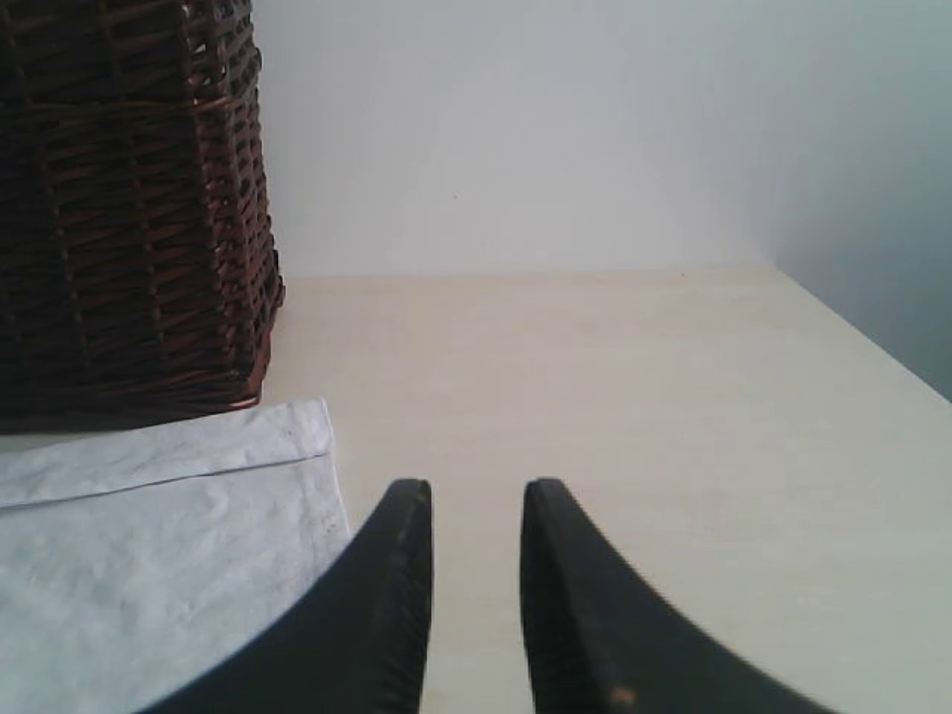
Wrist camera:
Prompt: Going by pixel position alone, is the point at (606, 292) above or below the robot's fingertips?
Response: above

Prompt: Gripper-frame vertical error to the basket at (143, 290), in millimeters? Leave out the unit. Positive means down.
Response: 59

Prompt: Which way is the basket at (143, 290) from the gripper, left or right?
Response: left

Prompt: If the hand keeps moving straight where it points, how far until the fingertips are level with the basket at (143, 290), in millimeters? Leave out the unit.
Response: 313

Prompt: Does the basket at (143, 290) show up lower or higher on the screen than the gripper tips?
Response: higher

